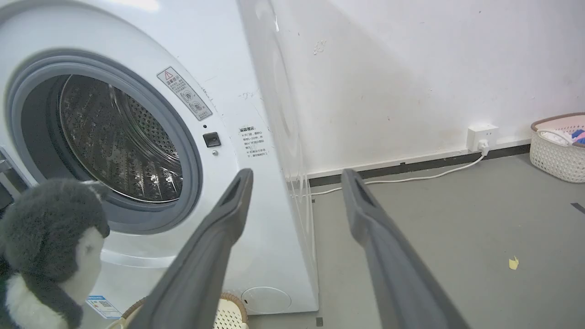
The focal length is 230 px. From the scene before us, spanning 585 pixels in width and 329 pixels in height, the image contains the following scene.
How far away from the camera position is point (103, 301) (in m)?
0.552

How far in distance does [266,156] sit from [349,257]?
0.488 metres

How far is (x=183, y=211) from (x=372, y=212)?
0.412 m

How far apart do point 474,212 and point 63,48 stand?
1.026m

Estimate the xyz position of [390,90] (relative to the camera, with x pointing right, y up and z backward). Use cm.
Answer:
(35.3, 25.2, -78.8)

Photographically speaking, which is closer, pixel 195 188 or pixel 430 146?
pixel 195 188

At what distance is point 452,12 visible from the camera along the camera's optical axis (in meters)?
0.670

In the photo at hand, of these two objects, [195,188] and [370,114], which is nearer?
[195,188]

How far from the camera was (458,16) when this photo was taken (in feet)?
2.209

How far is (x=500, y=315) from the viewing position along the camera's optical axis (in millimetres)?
447

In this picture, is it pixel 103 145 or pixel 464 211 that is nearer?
pixel 103 145

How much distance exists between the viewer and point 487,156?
0.877 metres

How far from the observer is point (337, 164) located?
3.078 feet

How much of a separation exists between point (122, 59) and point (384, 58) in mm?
733

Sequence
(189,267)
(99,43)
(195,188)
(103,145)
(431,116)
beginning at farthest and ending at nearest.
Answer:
(431,116) > (103,145) > (195,188) > (99,43) > (189,267)

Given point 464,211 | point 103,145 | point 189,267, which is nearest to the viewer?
point 189,267

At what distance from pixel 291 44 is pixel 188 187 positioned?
59.2cm

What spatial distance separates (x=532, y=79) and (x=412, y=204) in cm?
60.4

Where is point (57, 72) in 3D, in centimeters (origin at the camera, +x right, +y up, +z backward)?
(-33.4, 12.7, -30.3)

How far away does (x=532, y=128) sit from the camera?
75.5 centimetres

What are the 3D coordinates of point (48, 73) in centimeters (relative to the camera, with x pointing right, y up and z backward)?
(-35.0, 12.7, -30.4)

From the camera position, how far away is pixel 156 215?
18.01 inches

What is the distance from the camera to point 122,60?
11.58 inches
